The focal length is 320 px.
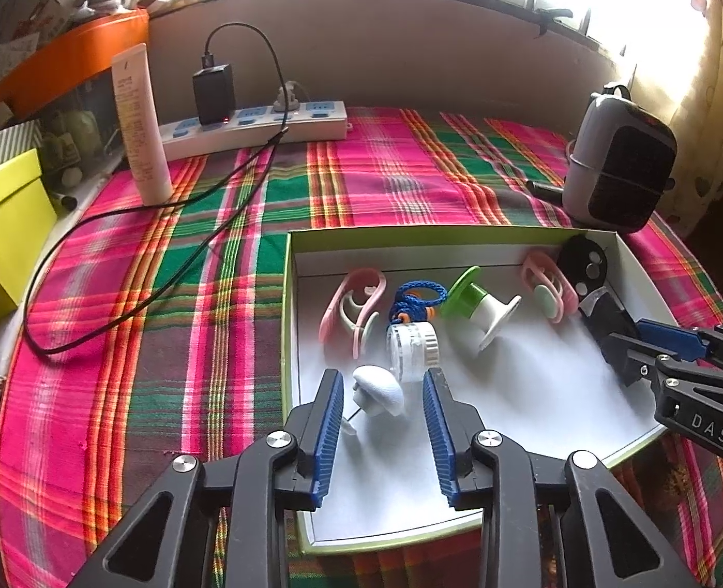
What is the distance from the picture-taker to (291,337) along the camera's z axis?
0.144 metres

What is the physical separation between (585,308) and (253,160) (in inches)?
12.41

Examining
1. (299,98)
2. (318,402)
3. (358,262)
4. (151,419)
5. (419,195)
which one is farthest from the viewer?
(299,98)

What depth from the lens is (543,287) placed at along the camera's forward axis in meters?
0.172

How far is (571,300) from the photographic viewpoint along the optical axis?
17.0 centimetres

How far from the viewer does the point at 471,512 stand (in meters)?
0.108

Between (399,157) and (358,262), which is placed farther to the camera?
(399,157)

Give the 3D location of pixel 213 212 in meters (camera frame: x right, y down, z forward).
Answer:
(-0.119, -0.065, 0.231)

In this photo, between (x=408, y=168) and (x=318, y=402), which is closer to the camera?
(x=318, y=402)

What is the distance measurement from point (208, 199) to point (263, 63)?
0.313 metres

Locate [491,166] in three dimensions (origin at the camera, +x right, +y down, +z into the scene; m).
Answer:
(0.139, -0.140, 0.308)

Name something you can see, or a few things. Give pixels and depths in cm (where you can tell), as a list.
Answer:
- green-and-white spool (478, 303): 15.1 cm
- blue cord (416, 300)
- power strip (258, 127): 29.5 cm
- white round cap (411, 344): 13.3 cm

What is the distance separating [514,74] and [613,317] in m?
0.502

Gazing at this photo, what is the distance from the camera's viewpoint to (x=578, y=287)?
0.583 feet

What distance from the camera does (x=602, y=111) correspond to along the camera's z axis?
174mm

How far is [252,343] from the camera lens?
16.0 centimetres

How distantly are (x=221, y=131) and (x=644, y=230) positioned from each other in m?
0.509

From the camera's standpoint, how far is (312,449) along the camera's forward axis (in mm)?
74
